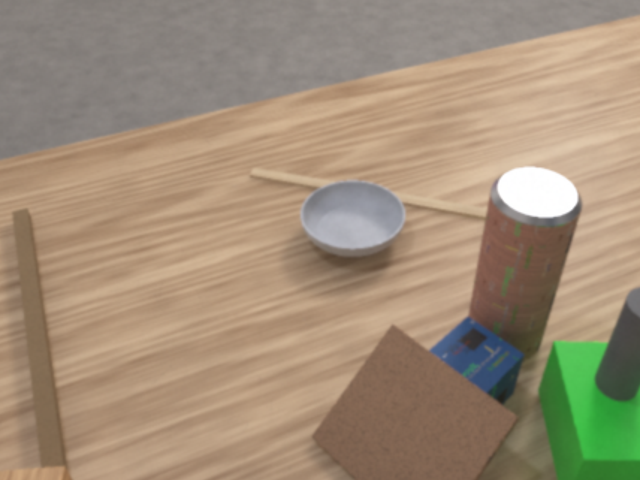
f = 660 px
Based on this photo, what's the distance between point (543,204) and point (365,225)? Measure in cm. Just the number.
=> 20.5
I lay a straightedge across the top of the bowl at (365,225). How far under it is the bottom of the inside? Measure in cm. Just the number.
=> 1.8
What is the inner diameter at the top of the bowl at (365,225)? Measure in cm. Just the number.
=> 8.3
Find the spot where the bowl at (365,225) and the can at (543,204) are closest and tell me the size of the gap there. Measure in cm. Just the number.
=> 8.4
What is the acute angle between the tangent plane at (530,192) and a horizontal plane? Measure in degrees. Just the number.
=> 0
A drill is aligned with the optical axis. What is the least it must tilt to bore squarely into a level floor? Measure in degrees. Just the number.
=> 47
